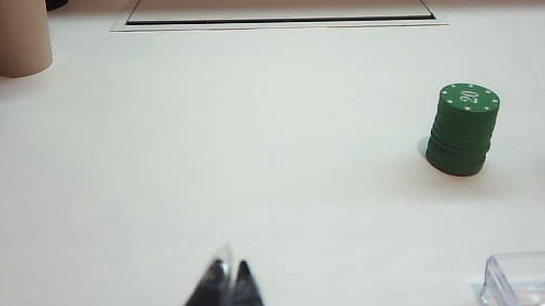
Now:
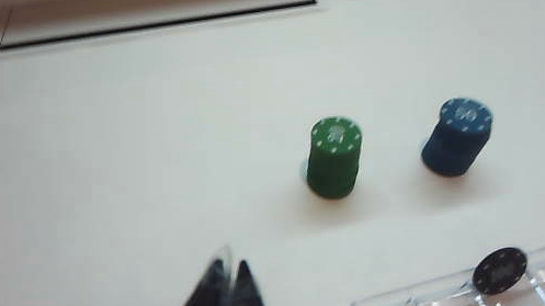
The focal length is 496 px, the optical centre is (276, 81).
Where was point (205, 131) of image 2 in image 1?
[316, 103]
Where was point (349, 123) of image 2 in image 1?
[484, 89]
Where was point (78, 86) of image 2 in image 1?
[194, 56]
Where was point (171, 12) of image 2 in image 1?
[286, 13]
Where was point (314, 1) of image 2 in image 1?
[431, 17]
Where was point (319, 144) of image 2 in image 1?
[450, 102]
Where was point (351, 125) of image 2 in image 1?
[487, 91]
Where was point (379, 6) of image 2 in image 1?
[504, 26]
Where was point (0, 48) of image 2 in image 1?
[126, 24]
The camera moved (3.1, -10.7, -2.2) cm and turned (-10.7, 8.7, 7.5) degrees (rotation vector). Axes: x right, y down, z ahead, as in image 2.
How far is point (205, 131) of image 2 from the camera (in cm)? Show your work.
In image 1: (316, 103)
Lens distortion: small
Without the rotation = (316, 103) rotated by (10.7, -8.7, -7.5) degrees = (237, 9)
Parallax in y = 9 - 131 = -122 px
Pixels from centre = 9 - 81 = -72 px
Depth = (focal length · move down - pixels from centre · move ahead) / parallax = (496 · (-10.7) - (-72) · (-2.2)) / (-122) = (-5307.2 - 158.4) / (-122) = -5465.6 / (-122) = 44.8 cm
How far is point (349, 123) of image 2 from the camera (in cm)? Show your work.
In image 1: (484, 89)
Lens distortion: small
Without the rotation = (484, 89) rotated by (10.7, -8.7, -7.5) degrees = (396, -24)
Parallax in y = -24 - 123 = -147 px
Pixels from centre = -24 - 81 = -105 px
Depth = (focal length · move down - pixels from centre · move ahead) / parallax = (496 · (-10.7) - (-105) · (-2.2)) / (-147) = (-5307.2 - 231) / (-147) = -5538.2 / (-147) = 37.7 cm
